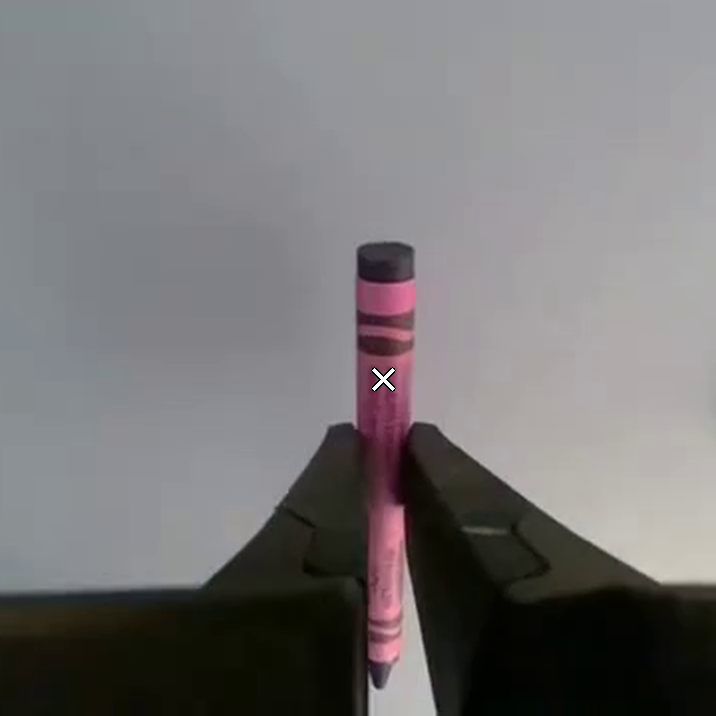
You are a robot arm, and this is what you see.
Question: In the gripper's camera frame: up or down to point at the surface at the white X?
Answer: up

